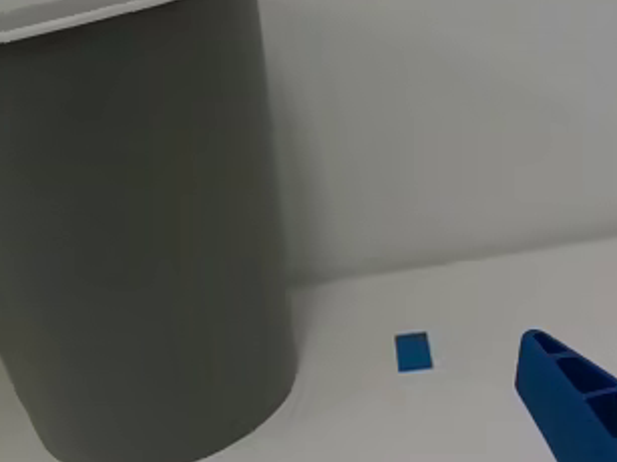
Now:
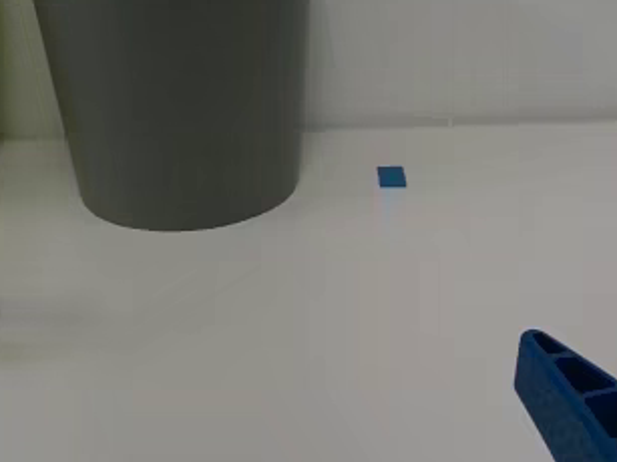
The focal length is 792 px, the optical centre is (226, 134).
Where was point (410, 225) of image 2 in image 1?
[441, 436]
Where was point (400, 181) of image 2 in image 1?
[424, 358]
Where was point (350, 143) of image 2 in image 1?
[363, 300]
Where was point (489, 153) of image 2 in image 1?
[534, 299]
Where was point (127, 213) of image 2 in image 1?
[83, 452]
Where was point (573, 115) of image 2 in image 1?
out of view
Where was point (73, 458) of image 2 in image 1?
out of view
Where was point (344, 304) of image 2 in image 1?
out of view
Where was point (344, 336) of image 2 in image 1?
out of view
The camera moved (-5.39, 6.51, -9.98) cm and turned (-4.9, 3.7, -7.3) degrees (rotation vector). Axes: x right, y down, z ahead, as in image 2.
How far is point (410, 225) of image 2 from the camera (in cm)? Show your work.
Match in image 1: (441, 436)
Lens distortion: small
With the camera's turn undone = (441, 436) rotated by (4.9, -3.7, 7.3) degrees = (348, 378)
Parallax in y = 378 - 225 = 153 px
Pixels from centre = 378 - 134 = 244 px
Depth = (focal length × move down - pixels from centre × move ahead) / parallax = (792 × 6.51 - 244 × (-9.98)) / 153 = (5155.92 - (-2435.12)) / 153 = 7591.04 / 153 = 49.6 cm
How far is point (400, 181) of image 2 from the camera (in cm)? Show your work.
Match in image 1: (424, 358)
Lens distortion: small
With the camera's turn undone = (424, 358) rotated by (4.9, -3.7, 7.3) degrees = (342, 303)
Parallax in y = 303 - 181 = 122 px
Pixels from centre = 303 - 134 = 169 px
Depth = (focal length × move down - pixels from centre × move ahead) / parallax = (792 × 6.51 - 169 × (-9.98)) / 122 = (5155.92 - (-1686.62)) / 122 = 6842.54 / 122 = 56.1 cm
